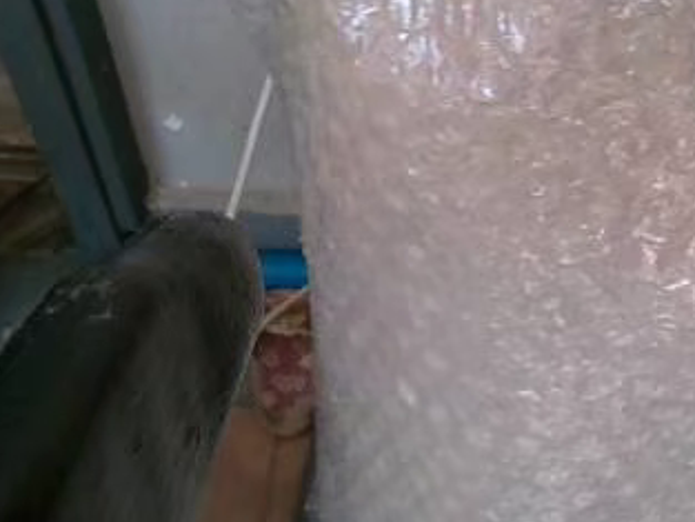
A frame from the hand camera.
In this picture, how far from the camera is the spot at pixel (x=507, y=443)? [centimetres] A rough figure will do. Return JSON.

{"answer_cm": 23}

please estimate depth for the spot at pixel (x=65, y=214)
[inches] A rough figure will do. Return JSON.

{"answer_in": 37}

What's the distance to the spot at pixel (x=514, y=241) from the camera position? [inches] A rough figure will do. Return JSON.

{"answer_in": 8}

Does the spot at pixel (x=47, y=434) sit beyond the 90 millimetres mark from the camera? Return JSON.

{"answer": false}

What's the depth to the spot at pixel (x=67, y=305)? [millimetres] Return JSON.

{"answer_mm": 78}

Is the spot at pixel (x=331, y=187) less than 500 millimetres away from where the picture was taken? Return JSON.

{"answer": true}

